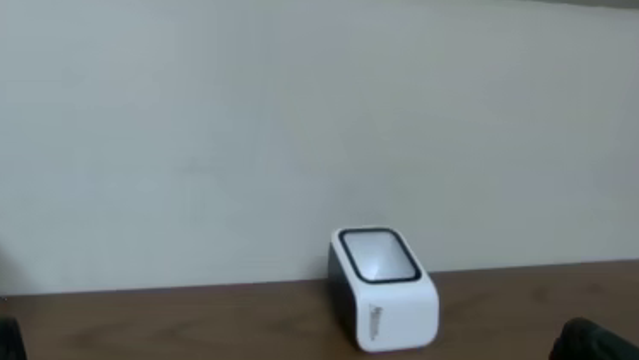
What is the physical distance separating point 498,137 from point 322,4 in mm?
287

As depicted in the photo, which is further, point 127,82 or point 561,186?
point 561,186

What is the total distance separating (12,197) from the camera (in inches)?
22.10

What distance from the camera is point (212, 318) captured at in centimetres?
58.6

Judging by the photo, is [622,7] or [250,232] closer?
[250,232]

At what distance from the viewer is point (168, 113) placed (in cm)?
58.5

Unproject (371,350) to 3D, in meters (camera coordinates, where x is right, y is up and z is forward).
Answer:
(0.049, -0.166, 0.550)

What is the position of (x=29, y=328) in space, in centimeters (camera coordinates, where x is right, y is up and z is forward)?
(-28.5, -14.6, 53.2)

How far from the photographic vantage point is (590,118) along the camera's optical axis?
2.470 feet

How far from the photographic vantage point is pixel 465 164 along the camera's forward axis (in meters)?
0.714

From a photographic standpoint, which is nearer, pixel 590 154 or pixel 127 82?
pixel 127 82

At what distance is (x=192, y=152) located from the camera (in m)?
0.605

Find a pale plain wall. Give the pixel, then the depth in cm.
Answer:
[248,121], 61.5 cm

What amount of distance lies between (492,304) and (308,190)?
0.257m

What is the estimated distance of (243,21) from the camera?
0.583 meters

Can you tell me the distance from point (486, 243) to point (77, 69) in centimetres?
55.0

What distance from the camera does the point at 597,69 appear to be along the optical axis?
73.4 cm

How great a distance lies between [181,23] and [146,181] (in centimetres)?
17.6
